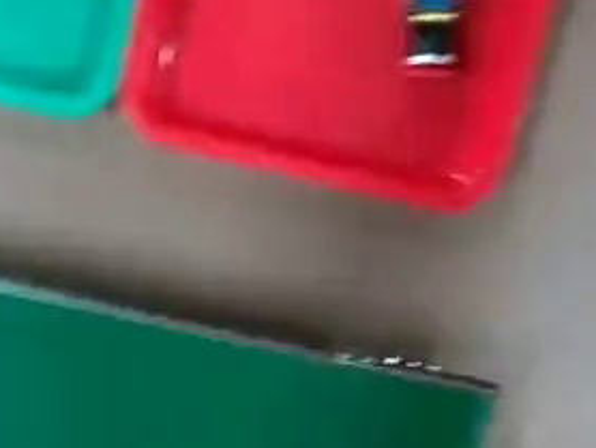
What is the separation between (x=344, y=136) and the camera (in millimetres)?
589

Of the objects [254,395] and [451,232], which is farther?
[451,232]

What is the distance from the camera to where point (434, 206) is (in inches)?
22.41

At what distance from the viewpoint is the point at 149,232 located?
1.942ft

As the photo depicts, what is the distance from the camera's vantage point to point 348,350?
60.1cm

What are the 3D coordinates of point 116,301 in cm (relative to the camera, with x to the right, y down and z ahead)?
(-13.2, 5.6, 59.6)

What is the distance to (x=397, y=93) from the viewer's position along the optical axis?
587 millimetres

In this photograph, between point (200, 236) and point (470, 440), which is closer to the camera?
point (470, 440)

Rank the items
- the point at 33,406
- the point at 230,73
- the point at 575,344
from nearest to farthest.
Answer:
the point at 33,406
the point at 230,73
the point at 575,344

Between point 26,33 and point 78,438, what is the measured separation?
27.9 cm

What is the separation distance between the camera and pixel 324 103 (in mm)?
586

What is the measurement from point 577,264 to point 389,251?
0.448ft

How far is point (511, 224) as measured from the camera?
60.6 cm

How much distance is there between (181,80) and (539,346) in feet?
1.056

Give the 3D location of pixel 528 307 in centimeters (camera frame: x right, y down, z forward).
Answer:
(16.6, 6.1, 61.3)

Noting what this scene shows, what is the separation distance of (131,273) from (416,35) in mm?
257

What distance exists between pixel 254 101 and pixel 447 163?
0.142 m

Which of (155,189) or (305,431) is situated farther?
(155,189)

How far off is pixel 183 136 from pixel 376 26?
0.503ft

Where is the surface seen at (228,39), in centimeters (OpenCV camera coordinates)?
(-4.9, -12.7, 57.7)

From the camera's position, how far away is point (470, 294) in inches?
24.02

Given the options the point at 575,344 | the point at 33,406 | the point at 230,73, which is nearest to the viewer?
the point at 33,406

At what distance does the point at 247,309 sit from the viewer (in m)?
0.602
